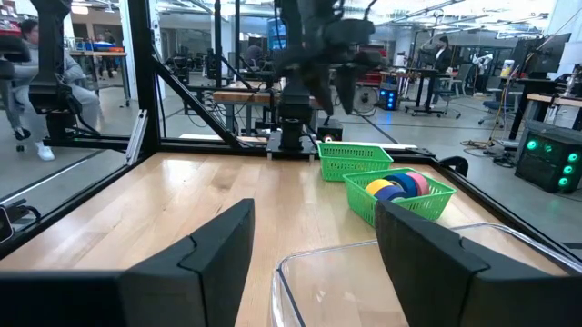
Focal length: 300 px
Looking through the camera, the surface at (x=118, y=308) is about 3cm away.
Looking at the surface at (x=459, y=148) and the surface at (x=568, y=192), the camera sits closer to the surface at (x=568, y=192).
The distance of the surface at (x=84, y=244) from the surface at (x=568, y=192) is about 367cm.
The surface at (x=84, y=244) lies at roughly 39cm from the camera.
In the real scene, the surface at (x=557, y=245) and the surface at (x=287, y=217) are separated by 40cm, point to point.
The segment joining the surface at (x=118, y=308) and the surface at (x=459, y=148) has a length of 378cm.
